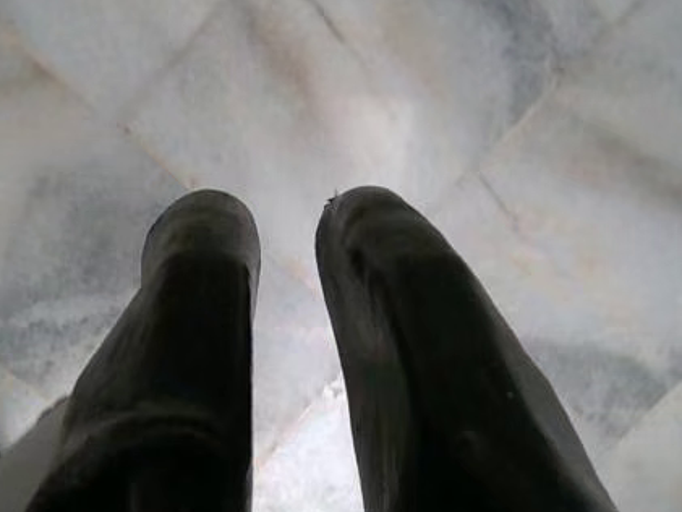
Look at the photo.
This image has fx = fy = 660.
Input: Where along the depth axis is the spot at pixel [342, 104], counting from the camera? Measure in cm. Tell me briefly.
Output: 62.7 centimetres, roughly.
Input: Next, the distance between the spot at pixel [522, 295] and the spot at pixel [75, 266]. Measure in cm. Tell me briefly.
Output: About 44.3 centimetres, straight-line.
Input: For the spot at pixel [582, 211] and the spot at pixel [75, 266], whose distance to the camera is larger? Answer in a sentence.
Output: I think the spot at pixel [582, 211].
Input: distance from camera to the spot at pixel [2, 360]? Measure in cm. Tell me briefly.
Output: Looks like 58.1 centimetres.
